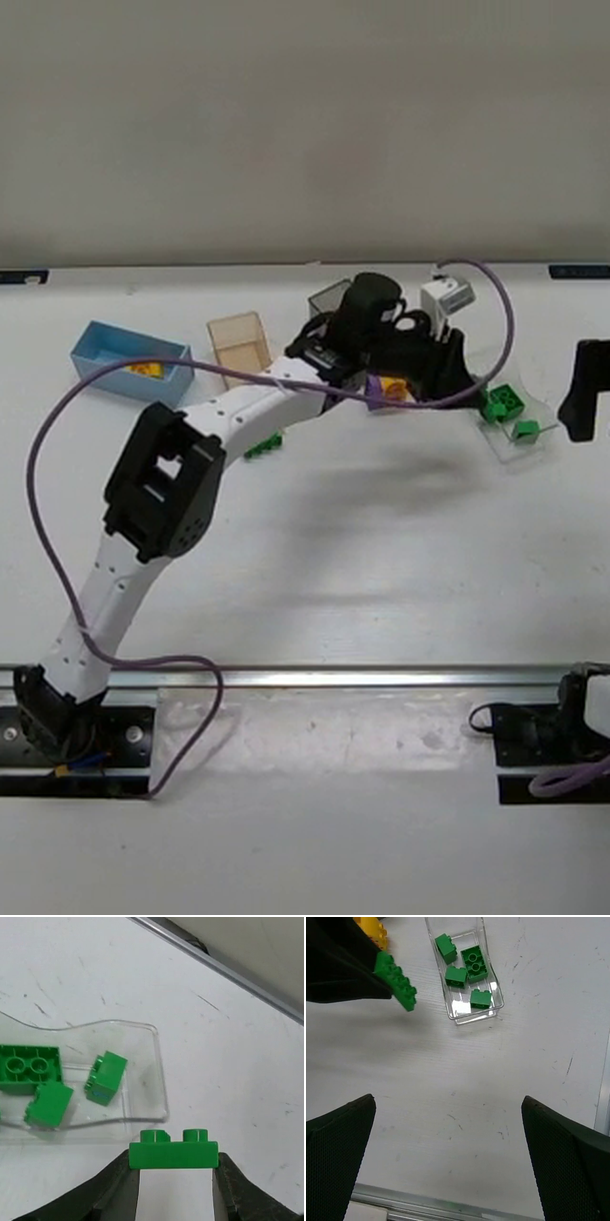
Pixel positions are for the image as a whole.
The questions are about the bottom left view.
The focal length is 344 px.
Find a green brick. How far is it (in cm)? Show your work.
Pixel: (175, 1152)
Opposite edges: (129, 1150), (217, 1148)
Span in the image = sqrt((217 - 129)^2 + (1150 - 1148)^2) = 88 px
True span ≈ 3.2 cm
Distance from the camera = focal length * true span / span in the image = 344 * 3.2 / 88 = 12.5 cm
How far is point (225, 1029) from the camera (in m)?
0.399
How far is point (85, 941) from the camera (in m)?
0.346
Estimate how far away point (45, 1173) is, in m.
0.256
